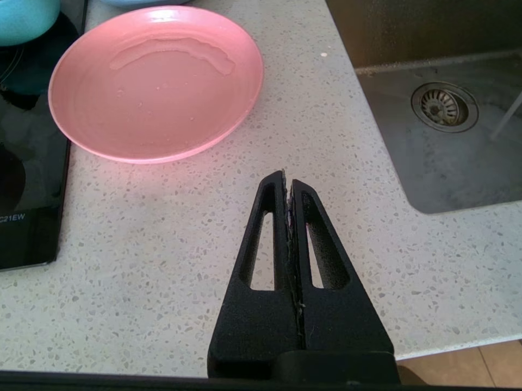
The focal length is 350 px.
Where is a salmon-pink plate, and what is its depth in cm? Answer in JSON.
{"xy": [156, 81], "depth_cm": 36.8}
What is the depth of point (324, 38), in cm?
38.6
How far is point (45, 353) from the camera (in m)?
0.248
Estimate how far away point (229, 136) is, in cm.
32.3
